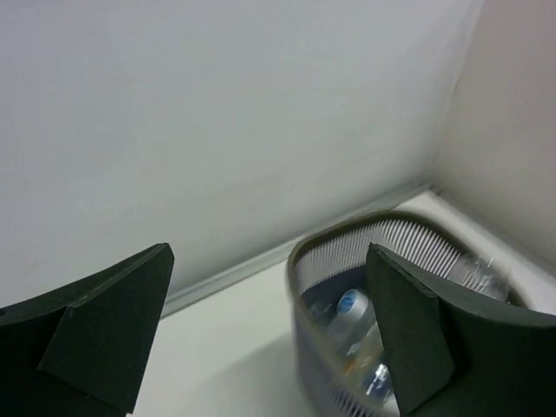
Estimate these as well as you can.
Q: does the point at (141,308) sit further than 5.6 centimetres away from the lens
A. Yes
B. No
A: A
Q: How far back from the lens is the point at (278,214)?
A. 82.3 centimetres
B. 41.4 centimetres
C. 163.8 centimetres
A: A
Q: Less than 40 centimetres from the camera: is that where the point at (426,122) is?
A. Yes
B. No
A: B
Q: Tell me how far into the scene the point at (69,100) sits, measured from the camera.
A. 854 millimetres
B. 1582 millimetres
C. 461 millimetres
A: C
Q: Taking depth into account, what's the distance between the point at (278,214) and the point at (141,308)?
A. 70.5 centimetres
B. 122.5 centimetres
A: A
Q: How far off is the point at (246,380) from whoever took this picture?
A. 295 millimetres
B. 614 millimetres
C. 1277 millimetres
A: B
